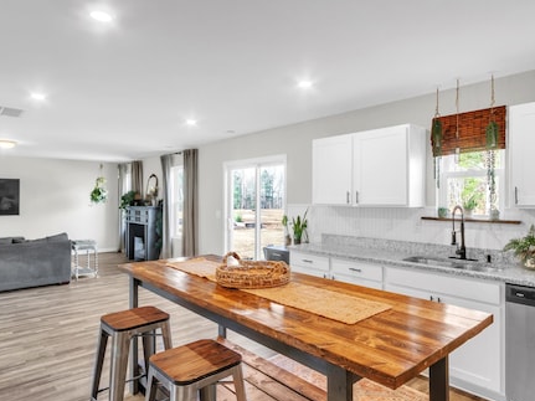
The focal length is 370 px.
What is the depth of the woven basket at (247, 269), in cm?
198.8
